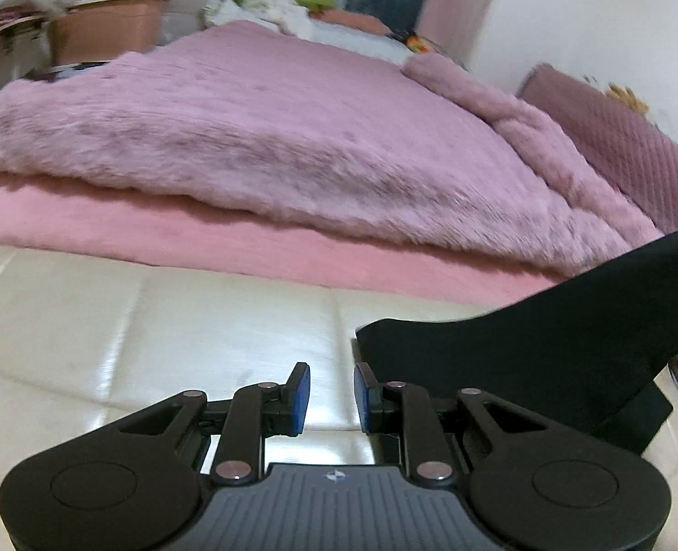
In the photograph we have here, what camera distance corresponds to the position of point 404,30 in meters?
1.964

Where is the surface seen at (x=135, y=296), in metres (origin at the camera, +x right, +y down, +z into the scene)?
(-0.197, 0.019, 0.288)

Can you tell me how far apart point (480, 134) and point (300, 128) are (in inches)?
32.25

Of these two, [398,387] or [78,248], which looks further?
[78,248]

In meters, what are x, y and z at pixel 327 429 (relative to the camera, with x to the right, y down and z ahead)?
(-0.009, 0.122, 0.252)

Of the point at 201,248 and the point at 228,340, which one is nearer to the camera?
the point at 228,340

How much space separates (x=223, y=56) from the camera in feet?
2.854

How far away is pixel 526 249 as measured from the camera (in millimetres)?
461

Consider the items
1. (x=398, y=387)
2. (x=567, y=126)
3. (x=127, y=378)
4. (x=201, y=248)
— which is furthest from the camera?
(x=567, y=126)

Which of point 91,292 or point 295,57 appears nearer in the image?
point 91,292

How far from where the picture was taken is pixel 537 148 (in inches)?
35.93

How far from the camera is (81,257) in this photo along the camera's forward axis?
298mm

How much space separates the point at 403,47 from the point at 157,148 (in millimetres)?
2144

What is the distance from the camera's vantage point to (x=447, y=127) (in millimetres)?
848

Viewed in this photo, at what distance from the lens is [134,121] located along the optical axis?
30.5cm

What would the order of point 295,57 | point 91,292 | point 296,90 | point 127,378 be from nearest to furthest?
point 127,378 → point 91,292 → point 296,90 → point 295,57

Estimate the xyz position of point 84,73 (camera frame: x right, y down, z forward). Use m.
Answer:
(-0.544, -0.445, 0.482)

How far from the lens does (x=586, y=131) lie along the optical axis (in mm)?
1421

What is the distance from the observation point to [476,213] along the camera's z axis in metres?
0.434

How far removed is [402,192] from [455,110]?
99.2cm

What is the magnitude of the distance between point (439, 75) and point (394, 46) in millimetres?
652

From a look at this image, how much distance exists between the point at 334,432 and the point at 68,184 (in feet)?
1.346

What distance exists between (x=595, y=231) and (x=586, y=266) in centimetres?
7.5
